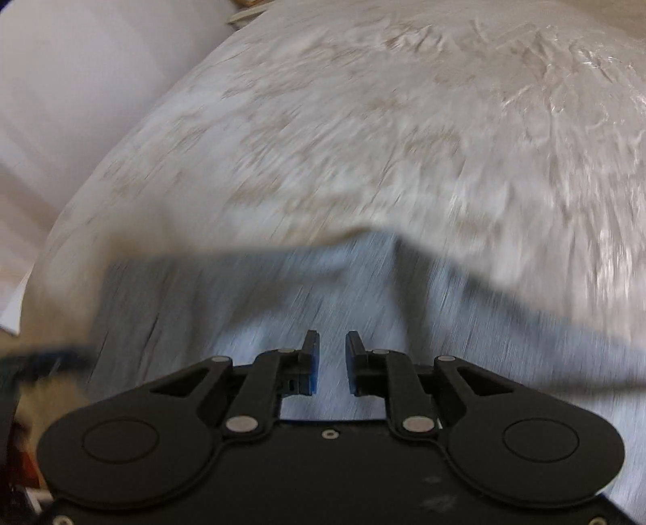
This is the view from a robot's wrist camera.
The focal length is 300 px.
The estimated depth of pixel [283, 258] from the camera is 10 in.
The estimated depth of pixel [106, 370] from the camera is 10 in.
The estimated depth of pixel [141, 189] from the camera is 15 in.
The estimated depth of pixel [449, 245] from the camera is 8 in.
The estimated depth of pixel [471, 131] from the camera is 10 in.
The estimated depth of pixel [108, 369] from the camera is 10 in.
